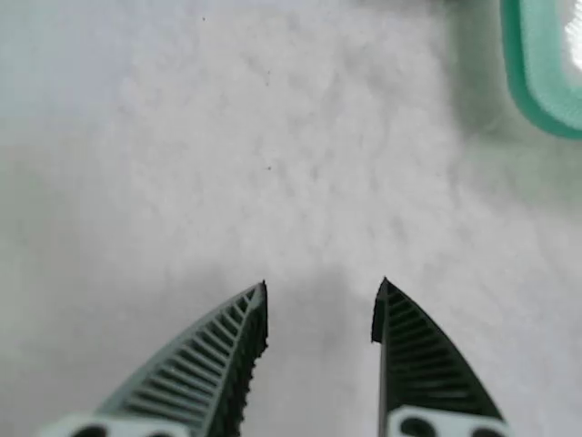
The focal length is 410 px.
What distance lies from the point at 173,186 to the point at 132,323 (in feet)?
0.163

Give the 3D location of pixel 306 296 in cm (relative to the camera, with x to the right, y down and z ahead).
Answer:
(0.8, 2.7, 13.9)

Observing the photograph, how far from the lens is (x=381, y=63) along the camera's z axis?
14.6cm

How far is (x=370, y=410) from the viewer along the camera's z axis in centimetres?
13.4

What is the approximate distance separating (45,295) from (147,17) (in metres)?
0.107

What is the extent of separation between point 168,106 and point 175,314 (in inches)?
2.91

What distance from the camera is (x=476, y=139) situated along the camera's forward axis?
0.465 ft

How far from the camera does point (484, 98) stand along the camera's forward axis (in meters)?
0.143

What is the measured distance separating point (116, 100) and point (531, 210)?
15.0 centimetres

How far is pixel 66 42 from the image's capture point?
0.508 ft

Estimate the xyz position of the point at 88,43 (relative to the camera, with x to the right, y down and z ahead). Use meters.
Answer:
(-0.072, -0.064, 0.154)

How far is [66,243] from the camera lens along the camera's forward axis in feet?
0.486

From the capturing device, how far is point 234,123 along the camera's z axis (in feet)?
0.485

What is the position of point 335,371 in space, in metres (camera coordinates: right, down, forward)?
(0.017, 0.051, 0.135)

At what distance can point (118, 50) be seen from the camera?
0.503 feet

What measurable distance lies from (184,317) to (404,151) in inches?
3.74

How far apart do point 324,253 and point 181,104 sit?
74 mm

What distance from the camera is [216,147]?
0.147m
